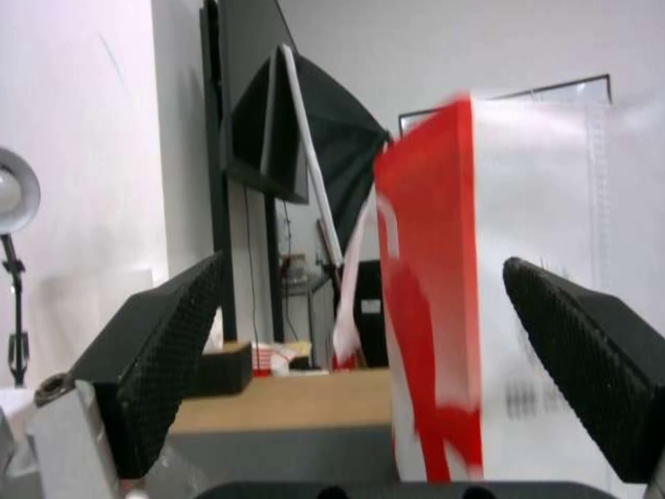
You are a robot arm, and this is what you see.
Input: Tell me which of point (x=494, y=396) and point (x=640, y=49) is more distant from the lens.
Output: point (x=640, y=49)
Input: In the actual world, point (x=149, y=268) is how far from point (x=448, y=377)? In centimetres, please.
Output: 81.6
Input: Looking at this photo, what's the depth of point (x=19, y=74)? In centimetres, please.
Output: 90.5
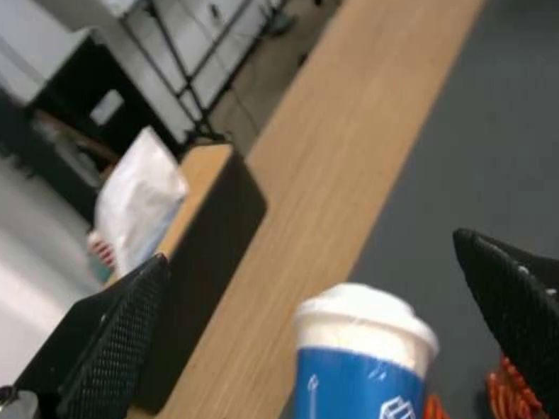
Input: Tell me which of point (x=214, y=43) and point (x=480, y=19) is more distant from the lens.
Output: point (x=214, y=43)
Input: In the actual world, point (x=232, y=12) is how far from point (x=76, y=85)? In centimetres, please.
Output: 112.3
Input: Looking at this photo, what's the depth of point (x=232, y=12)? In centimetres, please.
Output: 252.7
